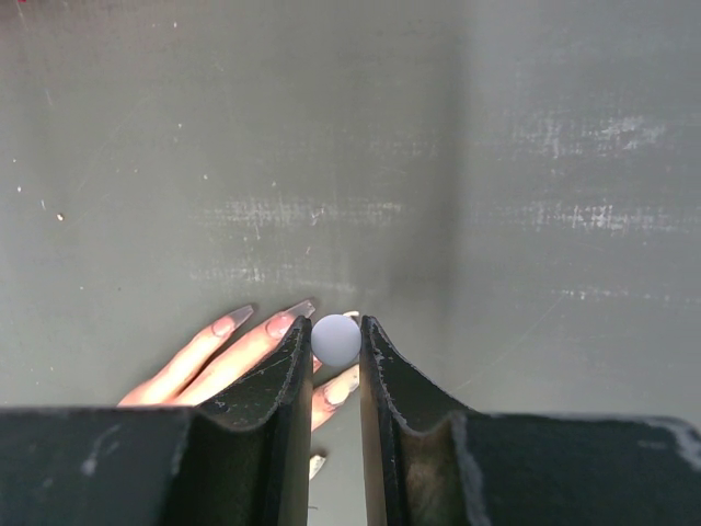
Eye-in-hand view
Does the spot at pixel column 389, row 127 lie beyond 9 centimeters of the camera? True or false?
true
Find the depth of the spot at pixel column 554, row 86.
around 14 centimeters
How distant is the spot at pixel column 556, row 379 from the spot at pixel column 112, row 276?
around 21 centimeters
